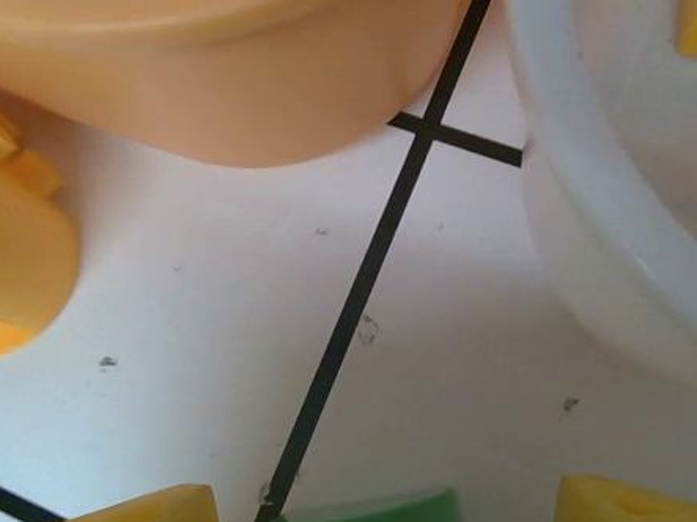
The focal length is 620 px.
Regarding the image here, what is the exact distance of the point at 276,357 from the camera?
0.120 meters

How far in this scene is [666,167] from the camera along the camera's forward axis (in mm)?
119

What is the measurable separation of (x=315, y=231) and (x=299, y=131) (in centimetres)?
2.4

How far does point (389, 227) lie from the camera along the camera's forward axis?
0.125 m

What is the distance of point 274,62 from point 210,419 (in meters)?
0.069

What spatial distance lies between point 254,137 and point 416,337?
0.047 meters

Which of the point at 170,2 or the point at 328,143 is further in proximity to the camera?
the point at 328,143

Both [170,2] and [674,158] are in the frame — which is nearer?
[170,2]

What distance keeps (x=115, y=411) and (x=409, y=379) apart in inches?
2.26

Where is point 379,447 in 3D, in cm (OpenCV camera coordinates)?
(0.6, 3.4, 11.3)

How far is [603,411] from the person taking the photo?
11.0 cm

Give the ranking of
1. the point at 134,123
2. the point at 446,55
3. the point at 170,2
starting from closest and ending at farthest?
the point at 170,2 → the point at 134,123 → the point at 446,55

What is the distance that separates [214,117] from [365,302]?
0.045 meters

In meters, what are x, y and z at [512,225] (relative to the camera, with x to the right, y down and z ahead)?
(0.032, -0.007, 0.122)

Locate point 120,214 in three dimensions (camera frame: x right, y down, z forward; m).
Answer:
(-0.048, -0.010, 0.132)

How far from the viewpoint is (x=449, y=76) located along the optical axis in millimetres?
132

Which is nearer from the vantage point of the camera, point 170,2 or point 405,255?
point 170,2

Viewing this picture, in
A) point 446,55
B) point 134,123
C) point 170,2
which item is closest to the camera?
point 170,2

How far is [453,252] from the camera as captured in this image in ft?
0.400

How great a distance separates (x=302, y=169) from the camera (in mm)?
131

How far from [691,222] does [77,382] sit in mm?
123

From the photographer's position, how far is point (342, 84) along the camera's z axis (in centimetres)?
9.5

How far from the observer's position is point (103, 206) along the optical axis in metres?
0.133
